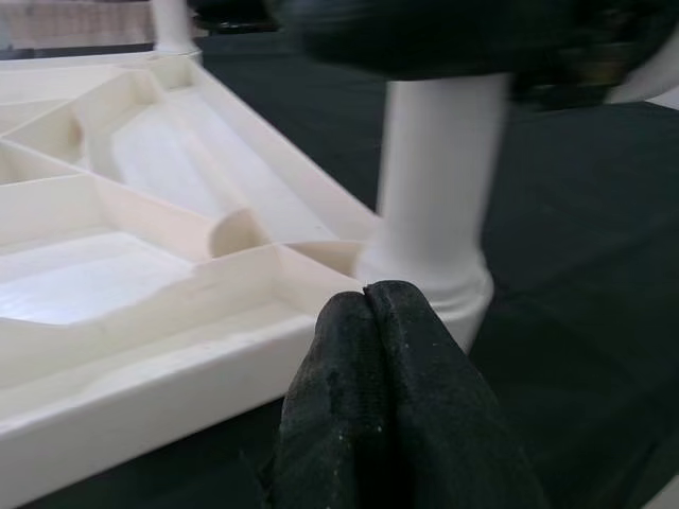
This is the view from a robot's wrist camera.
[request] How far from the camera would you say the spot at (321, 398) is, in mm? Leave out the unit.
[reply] 62
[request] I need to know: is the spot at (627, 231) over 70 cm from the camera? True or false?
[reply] False.
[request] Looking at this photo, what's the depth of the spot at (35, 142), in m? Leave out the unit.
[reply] 0.250
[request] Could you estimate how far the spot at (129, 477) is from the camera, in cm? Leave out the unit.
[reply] 12.9
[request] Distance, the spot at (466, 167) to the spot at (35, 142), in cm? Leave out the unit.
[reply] 25.4
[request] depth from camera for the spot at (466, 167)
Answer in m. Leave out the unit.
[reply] 0.122
